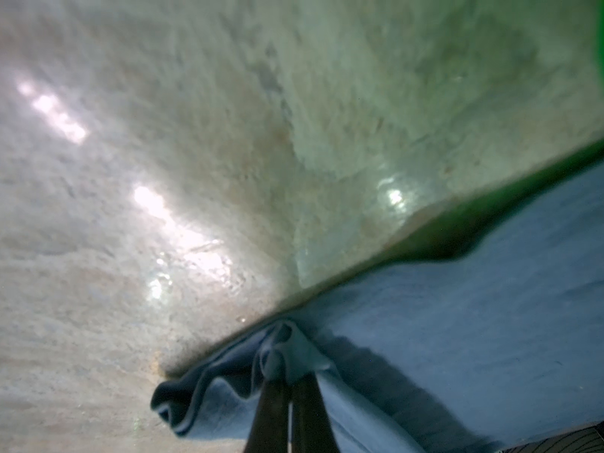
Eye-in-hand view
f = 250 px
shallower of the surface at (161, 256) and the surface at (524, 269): surface at (161, 256)
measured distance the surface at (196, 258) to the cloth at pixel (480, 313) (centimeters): 11.1
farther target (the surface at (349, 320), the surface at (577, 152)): surface at (349, 320)
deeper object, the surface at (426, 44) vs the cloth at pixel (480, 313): cloth at pixel (480, 313)
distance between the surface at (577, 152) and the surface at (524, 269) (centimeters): 4.0
